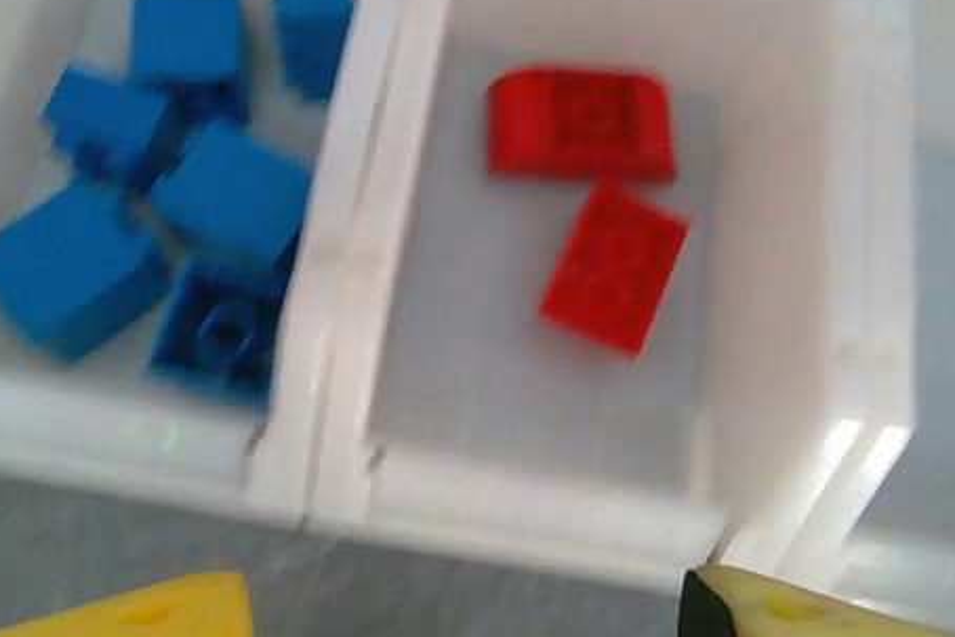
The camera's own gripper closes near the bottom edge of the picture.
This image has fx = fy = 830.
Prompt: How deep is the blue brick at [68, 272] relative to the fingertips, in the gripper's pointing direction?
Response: 0.132 m

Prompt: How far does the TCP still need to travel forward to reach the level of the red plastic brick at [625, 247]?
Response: 0.163 m

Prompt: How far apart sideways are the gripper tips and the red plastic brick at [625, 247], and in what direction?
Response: Right: 0.051 m

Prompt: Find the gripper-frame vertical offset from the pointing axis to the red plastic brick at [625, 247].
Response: Down: 0.020 m

